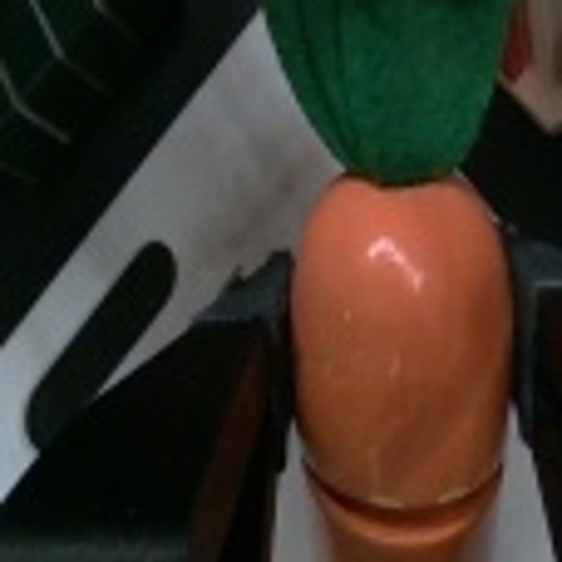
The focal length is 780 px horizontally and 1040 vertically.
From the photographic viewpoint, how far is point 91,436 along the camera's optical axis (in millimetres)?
89

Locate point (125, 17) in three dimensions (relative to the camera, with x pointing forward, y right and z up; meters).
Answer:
(0.318, -0.063, 0.081)

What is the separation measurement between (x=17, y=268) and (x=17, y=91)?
2.51 inches

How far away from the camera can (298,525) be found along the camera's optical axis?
0.926 feet

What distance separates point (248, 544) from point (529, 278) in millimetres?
52

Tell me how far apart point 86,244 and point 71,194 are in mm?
21

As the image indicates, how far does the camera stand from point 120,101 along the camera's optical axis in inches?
13.51

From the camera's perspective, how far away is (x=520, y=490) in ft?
0.836

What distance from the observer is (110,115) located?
1.130ft

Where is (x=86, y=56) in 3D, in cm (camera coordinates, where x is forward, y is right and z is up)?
(31.7, -7.8, 6.8)

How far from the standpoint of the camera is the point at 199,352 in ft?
0.348

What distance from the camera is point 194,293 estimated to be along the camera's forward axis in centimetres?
31.2

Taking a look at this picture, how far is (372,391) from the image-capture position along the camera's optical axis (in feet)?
0.362

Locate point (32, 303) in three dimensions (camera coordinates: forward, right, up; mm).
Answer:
(344, -106, -6)

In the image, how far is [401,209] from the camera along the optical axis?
110 millimetres

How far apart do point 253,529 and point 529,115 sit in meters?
0.197
